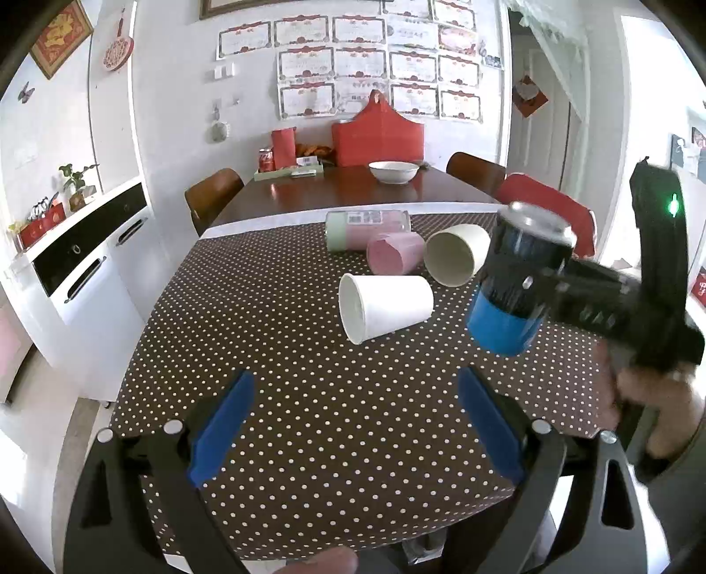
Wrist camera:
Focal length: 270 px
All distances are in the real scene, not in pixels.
the point at (390, 282) to the point at (426, 145) straight line: 1330 mm
est. distance the point at (182, 376) to the point at (131, 363): 96 mm
farther item, the point at (426, 145) vs the point at (131, 363): the point at (426, 145)
the point at (184, 448) depth estimate: 60 mm
